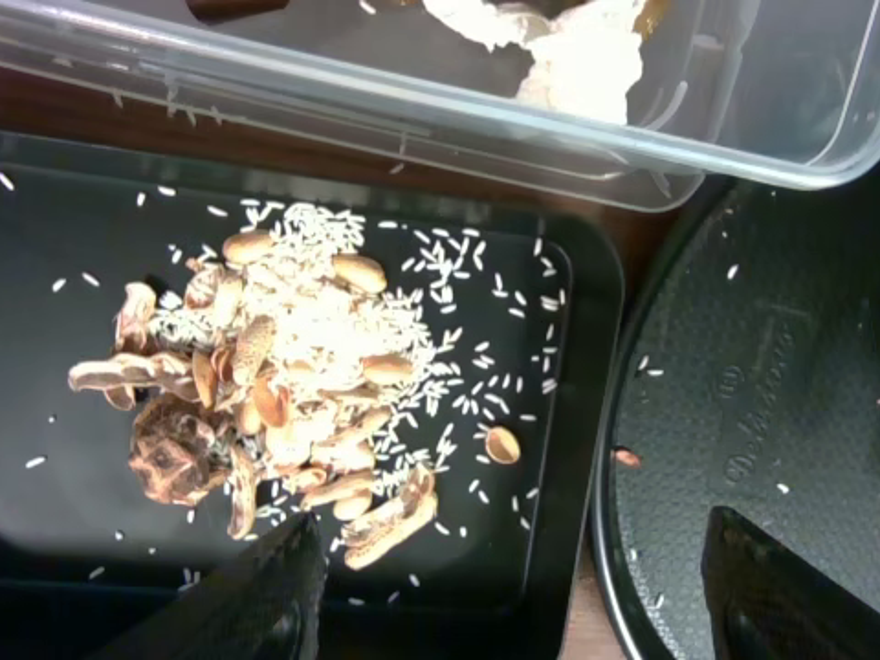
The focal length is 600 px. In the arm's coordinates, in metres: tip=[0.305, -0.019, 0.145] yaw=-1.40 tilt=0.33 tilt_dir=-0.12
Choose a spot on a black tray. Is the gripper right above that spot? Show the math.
Black tray: at (26, 521)
Where the gripper would land: (479, 363)
Error right in the image: about -0.180 m
Error up in the image: about -0.061 m
Image right, in the arm's axes = (cos(yaw), sin(yaw)) = (cos(-1.40), sin(-1.40)) = (0.170, -0.985)
Image up, in the arm's axes = (-sin(yaw), cos(yaw)) = (0.985, 0.170)
Move = error right * image right + error up * image up = -0.180 * (0.170, -0.985) + (-0.061) * (0.985, 0.170) = (-0.091, 0.167) m
Target = tip + move = (0.305, -0.019) + (-0.091, 0.167) = (0.214, 0.148) m
Distance to move = sqrt((-0.091)^2 + 0.167^2) = 0.190 m
Lined up (within 0.02 m)? 0.190 >= 0.02, so no
